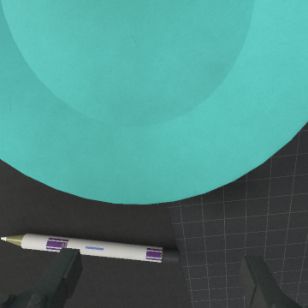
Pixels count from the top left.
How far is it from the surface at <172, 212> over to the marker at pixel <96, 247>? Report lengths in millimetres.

about 67 millimetres

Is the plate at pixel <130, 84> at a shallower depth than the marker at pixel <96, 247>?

yes

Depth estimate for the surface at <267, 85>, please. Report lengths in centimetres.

about 11.8 centimetres

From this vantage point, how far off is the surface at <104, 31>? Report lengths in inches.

about 4.7 inches

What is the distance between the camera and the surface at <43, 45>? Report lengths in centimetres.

about 12.5 centimetres

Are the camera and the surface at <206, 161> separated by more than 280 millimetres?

no

